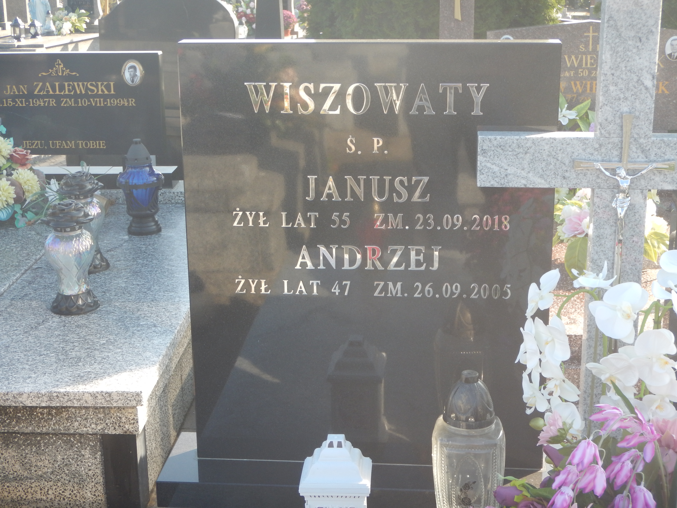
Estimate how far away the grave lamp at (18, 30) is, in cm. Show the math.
Edge pixels: (17, 16), (17, 40)
Real size ≈ 24.9 cm
Apparent size = 40 − 16 = 24 px
Focal length ≈ 1100 px
Distance from the camera = focal length × real size ÷ apparent size = 1100 × 24.9 ÷ 24 = 1141.2 cm
